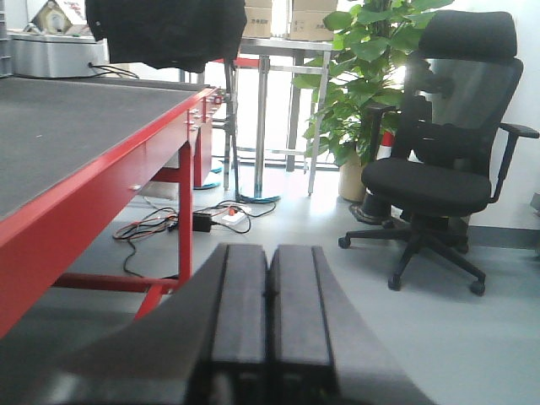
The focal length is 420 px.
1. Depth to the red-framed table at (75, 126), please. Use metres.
It's roughly 0.84 metres from the lens.
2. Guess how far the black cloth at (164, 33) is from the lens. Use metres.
I'd estimate 1.49 metres.
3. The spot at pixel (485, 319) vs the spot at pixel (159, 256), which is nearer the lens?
It's the spot at pixel (485, 319).
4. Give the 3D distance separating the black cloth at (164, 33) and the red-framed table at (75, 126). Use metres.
Estimated: 0.78 metres.
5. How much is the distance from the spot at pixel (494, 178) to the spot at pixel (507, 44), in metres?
roughly 0.65 metres
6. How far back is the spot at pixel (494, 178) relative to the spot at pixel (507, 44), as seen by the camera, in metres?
That's about 0.28 metres.
